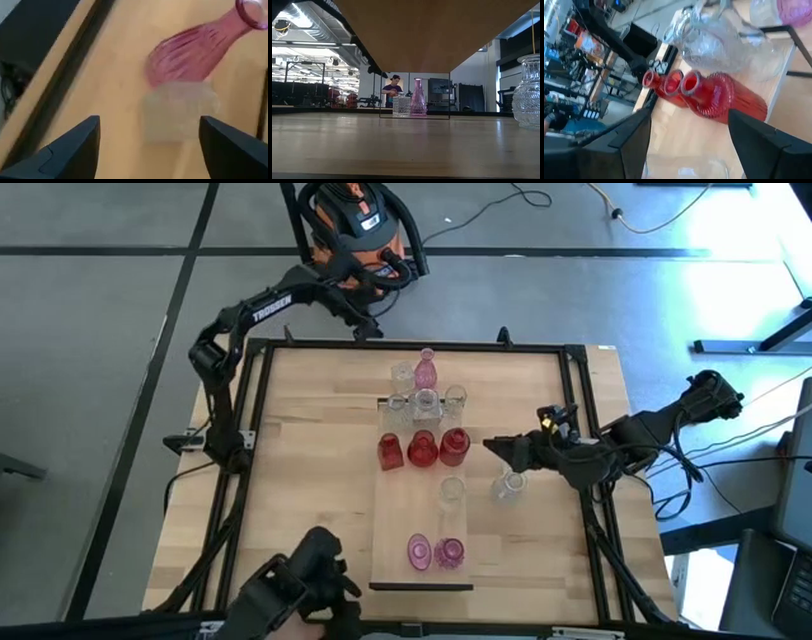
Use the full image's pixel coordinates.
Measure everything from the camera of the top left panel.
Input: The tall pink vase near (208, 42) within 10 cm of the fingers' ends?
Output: No
